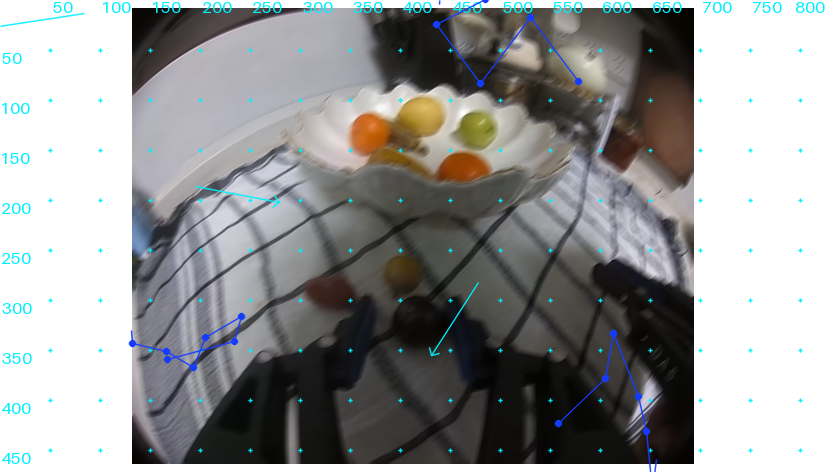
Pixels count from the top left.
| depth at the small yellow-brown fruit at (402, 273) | 12.5 cm |
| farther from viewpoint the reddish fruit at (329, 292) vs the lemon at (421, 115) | the lemon |
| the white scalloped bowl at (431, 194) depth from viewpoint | 11.1 cm |
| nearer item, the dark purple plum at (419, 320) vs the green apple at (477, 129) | the dark purple plum |
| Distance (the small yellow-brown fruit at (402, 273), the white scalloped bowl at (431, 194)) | 4.8 cm |
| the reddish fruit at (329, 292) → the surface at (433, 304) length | 5.9 cm |
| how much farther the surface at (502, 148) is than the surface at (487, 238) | 7.6 cm |
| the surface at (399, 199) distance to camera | 11.9 cm |
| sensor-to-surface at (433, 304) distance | 11.1 cm |
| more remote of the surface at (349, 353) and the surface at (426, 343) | the surface at (426, 343) |
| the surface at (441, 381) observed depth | 10.0 cm |
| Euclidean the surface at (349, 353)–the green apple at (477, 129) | 25.9 cm |
